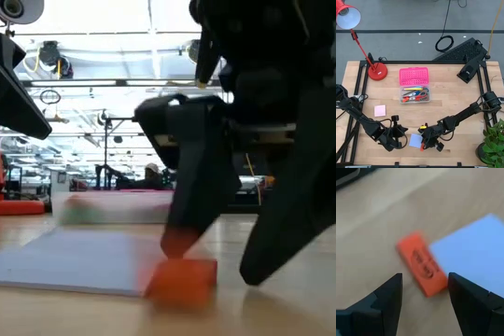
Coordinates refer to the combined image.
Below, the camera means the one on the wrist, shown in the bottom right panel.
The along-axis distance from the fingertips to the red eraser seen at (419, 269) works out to 0.7 cm.
